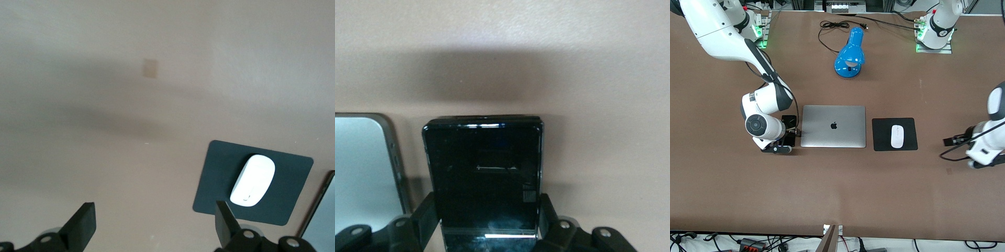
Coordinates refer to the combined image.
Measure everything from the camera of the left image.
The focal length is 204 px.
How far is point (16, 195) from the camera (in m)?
0.42
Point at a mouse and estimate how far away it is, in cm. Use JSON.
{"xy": [254, 180], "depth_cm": 37.5}
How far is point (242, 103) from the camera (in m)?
0.35
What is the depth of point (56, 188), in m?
0.41
